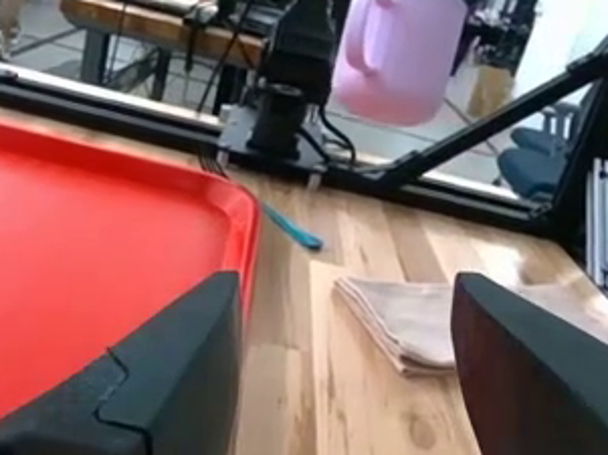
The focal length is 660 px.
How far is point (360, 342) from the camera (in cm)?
46.4
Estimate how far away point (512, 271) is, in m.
0.66
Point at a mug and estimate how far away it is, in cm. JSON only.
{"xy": [398, 45], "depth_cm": 44.2}
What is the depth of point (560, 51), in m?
4.04
